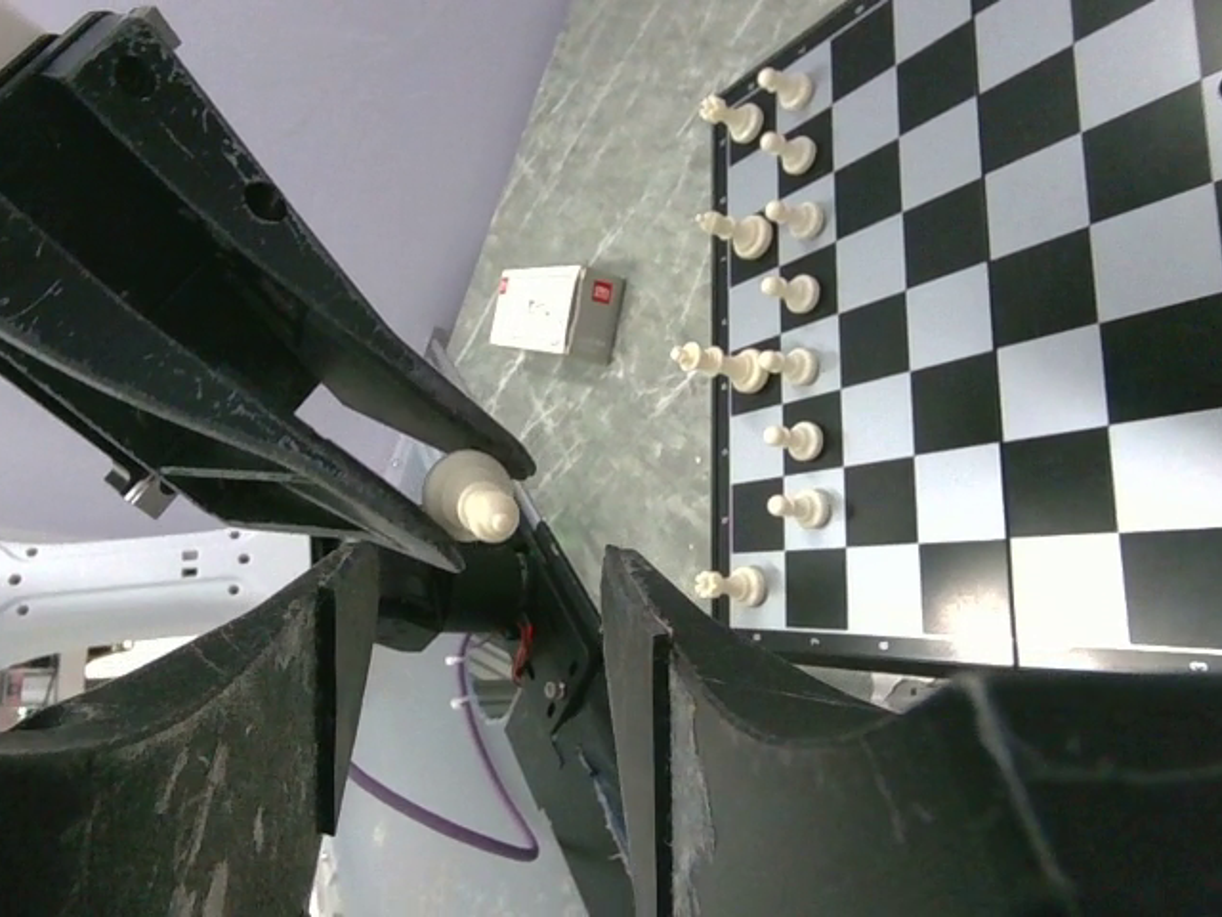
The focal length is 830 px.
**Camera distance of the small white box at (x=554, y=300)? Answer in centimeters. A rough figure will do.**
Approximately 51 cm.

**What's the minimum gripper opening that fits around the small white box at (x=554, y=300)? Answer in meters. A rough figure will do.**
I'd estimate 0.05 m.

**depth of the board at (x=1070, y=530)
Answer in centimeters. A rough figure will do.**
Depth: 25 cm.

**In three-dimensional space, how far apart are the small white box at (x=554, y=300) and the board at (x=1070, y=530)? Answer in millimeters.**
About 322 mm.

